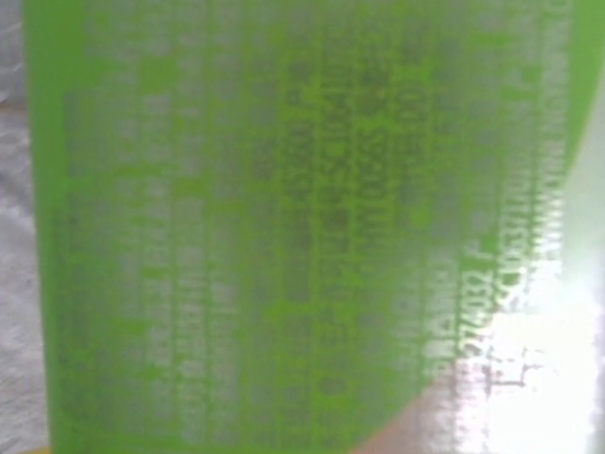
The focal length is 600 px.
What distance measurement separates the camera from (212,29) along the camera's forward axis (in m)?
0.050

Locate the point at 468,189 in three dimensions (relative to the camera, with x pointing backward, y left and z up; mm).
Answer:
(-49, -14, 3)

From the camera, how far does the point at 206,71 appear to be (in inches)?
1.98

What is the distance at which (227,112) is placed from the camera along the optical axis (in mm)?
50

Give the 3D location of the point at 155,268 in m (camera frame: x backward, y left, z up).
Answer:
(-0.052, 0.013, -0.004)

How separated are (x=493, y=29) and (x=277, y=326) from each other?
0.030 meters

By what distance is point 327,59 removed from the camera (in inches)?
1.94

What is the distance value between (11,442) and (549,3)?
275mm

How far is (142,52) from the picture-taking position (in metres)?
0.051

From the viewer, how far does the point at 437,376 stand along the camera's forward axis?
0.049m

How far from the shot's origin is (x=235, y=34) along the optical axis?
50mm

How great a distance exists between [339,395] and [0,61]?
324 millimetres

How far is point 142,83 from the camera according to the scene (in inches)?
2.02

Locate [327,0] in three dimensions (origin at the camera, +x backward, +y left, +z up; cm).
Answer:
(-4.9, -0.2, 1.9)

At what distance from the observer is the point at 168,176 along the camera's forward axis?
5.1 cm

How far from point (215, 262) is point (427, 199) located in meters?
0.019

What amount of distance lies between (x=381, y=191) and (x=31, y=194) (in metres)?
0.280
